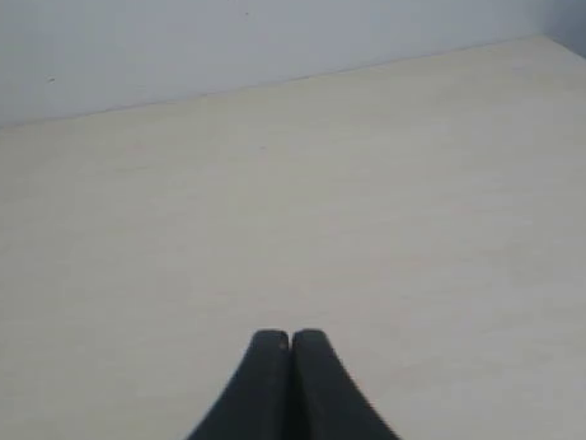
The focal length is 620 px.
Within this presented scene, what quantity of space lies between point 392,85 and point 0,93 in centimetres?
38.8

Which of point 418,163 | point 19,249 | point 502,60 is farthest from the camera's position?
point 502,60

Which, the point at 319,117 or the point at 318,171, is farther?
the point at 319,117

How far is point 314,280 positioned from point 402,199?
11.1 centimetres

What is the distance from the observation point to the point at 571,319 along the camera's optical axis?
36.4 cm

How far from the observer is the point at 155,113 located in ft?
2.065

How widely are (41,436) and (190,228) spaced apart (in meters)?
0.181

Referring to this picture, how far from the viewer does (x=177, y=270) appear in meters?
0.426

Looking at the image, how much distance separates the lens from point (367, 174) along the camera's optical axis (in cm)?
50.5

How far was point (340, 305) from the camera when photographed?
1.266 ft

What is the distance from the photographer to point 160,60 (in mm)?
620

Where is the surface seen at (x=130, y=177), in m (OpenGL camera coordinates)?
(-0.138, 0.036, -0.531)

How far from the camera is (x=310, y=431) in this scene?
84 mm

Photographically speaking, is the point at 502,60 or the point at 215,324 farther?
the point at 502,60

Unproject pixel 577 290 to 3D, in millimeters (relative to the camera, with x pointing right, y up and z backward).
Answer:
(171, -42, -382)

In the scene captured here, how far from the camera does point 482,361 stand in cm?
34.4

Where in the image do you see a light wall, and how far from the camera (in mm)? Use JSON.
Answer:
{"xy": [200, 10], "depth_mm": 597}

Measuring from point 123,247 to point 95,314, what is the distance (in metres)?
0.067
